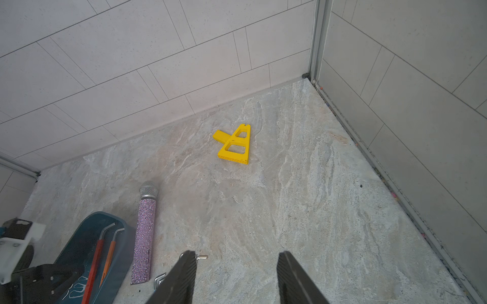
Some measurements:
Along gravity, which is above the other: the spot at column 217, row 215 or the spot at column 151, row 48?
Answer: The spot at column 151, row 48 is higher.
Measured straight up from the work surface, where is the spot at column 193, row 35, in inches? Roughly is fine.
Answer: Its height is 9 inches.
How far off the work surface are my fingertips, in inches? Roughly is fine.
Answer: The drop is 12 inches.
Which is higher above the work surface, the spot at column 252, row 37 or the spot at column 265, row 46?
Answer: The spot at column 252, row 37 is higher.
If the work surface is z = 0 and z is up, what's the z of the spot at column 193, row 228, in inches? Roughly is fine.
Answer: It's 0 inches up.
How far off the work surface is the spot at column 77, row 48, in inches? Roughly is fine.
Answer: Its height is 11 inches.
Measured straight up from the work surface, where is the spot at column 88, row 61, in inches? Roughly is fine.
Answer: Its height is 10 inches.
